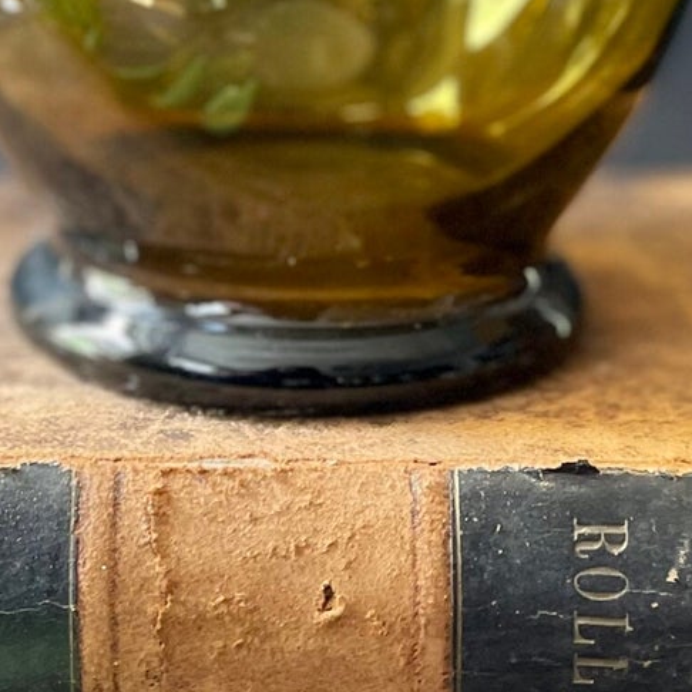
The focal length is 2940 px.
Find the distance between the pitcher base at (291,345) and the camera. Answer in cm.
42.0
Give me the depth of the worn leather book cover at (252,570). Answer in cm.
39.0
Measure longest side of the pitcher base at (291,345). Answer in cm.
7.8
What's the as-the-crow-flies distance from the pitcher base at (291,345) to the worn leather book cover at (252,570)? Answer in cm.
4.0
